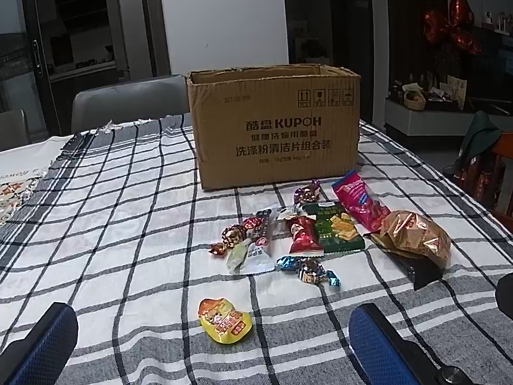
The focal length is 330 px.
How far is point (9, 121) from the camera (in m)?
0.879
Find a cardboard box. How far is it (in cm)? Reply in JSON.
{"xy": [265, 124], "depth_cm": 41.5}
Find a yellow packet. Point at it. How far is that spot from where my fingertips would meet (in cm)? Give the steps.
Where the fingertips would meet: pixel (212, 298), depth ≈ 13.1 cm
Yellow packet: pixel (227, 325), depth ≈ 24.4 cm
Ahead = object depth - fingertip depth = 24.4 - 13.1 = 11.3 cm
Right of the fingertips ≈ 1.1 cm
Down from the fingertips ≈ 5.2 cm
Distance = √(ahead² + right² + down²) = √(11.3² + 1.1² + 5.2²) = 12.5 cm
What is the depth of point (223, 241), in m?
0.352
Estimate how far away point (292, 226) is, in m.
0.347
